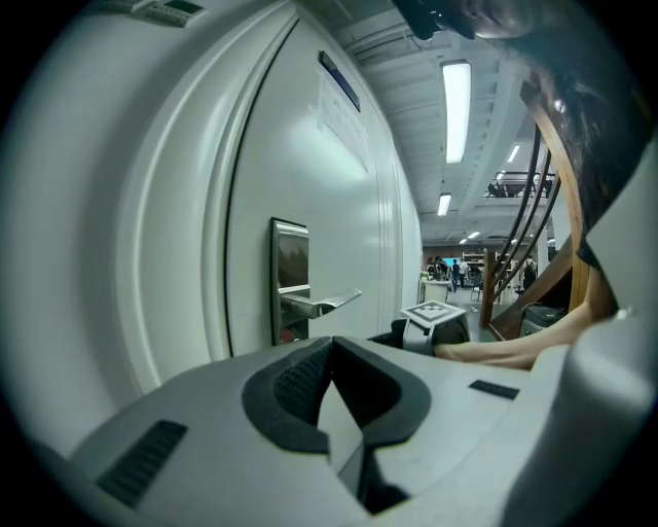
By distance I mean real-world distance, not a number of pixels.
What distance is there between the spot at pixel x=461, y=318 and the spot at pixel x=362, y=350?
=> Approx. 15 centimetres
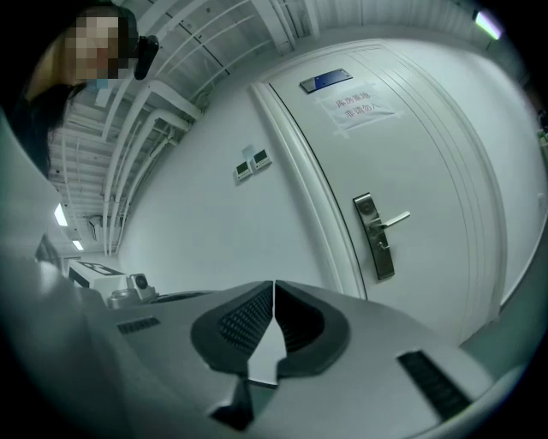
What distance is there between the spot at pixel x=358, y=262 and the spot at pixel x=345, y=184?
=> Approx. 30 centimetres
